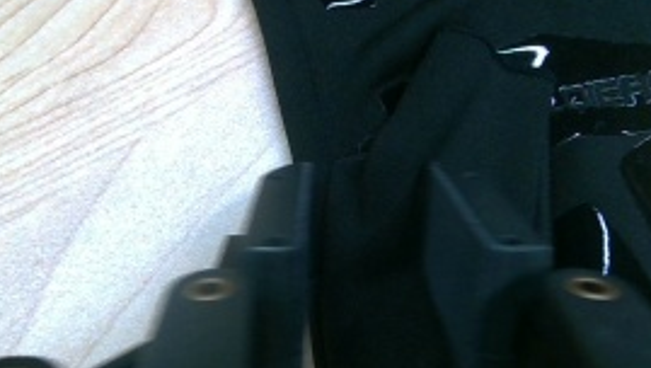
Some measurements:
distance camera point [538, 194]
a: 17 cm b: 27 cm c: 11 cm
c
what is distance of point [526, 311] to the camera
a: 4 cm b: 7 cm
b
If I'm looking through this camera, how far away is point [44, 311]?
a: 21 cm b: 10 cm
b
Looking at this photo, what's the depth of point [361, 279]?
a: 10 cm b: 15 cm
a
